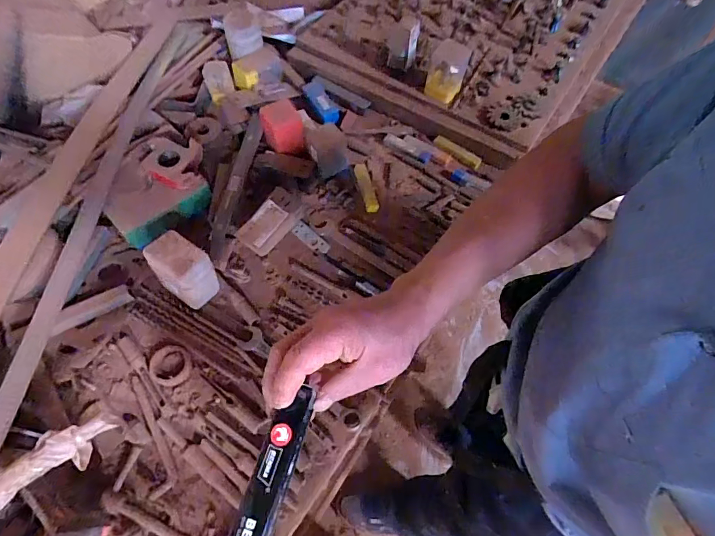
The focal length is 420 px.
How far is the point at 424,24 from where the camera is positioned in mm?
863

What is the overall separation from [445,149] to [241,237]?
406mm

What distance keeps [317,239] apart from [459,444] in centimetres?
86.1

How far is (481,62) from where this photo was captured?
0.816 m

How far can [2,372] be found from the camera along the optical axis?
56.8 centimetres

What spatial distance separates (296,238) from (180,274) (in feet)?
0.665

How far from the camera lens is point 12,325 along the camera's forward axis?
1.883 ft

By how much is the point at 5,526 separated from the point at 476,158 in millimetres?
833

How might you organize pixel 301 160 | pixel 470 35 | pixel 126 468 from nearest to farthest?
pixel 126 468 → pixel 301 160 → pixel 470 35

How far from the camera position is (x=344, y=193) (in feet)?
2.420

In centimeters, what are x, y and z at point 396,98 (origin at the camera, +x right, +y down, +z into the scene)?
(7.4, -32.2, 80.4)

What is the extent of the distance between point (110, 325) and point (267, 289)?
0.736ft

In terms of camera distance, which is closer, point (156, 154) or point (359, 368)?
point (359, 368)

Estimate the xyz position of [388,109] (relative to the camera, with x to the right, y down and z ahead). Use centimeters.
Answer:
(5.9, -30.5, 81.6)

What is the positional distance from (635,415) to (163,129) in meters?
0.740

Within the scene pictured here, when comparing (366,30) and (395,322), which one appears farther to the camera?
(366,30)

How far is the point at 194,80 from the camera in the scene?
0.813 metres

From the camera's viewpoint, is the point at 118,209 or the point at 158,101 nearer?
the point at 118,209

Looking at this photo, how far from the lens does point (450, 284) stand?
361 mm

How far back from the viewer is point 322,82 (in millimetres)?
832

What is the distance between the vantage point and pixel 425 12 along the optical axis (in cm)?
88.6

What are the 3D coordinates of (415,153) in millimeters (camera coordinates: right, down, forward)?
(107, -211, 780)

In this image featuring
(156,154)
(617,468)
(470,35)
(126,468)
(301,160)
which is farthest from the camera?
(470,35)
